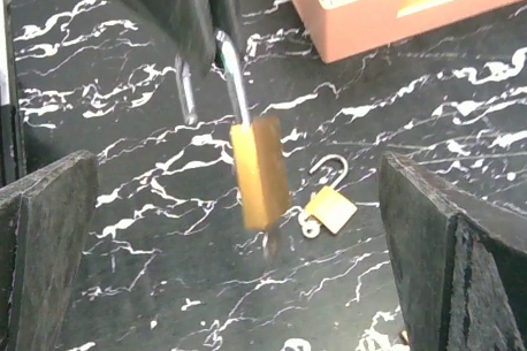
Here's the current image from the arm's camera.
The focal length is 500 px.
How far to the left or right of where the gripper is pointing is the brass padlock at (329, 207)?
right 7.2 centimeters

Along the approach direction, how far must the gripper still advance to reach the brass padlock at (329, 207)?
13.4 centimeters

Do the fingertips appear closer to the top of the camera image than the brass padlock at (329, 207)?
yes

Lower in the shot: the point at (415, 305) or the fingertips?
the point at (415, 305)

